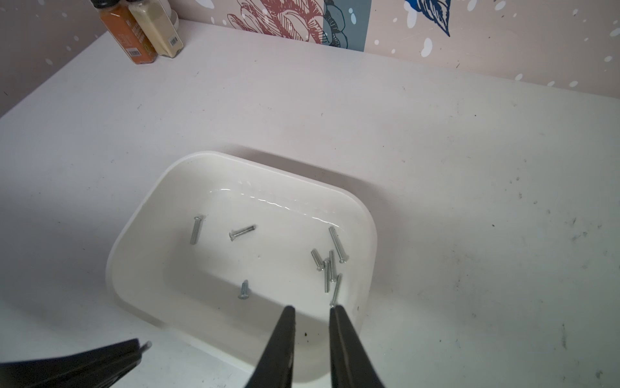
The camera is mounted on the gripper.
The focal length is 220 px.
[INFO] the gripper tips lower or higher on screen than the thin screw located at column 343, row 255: lower
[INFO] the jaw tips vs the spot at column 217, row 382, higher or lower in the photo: higher
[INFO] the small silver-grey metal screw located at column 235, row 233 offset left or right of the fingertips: 9.7 cm to the left
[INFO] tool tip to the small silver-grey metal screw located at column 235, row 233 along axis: 16.5 cm
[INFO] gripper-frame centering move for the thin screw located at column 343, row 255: 3.9 cm to the right, 9.4 cm down
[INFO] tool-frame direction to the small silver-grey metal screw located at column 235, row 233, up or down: down
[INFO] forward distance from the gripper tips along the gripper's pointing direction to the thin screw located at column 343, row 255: 14.3 cm
